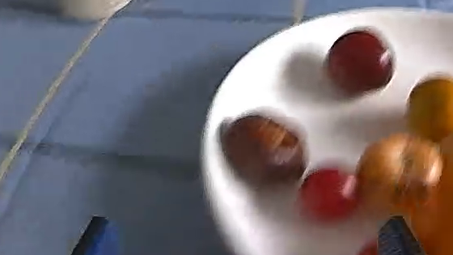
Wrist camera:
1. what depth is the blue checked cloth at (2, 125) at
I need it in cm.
29.2 cm
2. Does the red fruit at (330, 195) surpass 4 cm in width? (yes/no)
no
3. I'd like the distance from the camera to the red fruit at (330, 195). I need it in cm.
21.7 cm
